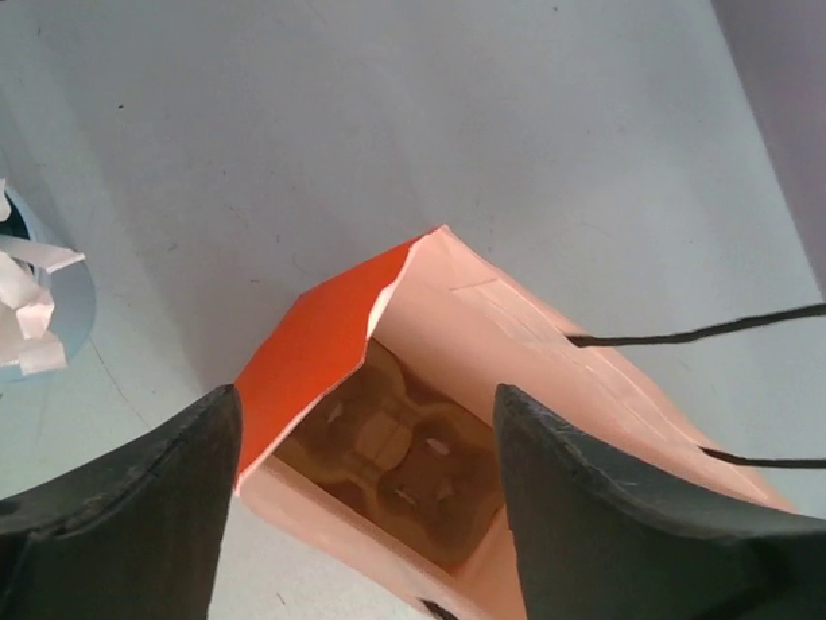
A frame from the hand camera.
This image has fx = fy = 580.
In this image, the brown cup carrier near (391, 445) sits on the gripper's right.
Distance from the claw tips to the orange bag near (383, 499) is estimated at 30.9 cm.
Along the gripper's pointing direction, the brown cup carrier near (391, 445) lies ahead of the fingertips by 13.0 cm.
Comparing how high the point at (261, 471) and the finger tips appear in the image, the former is lower.
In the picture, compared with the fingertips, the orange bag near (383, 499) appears lower.
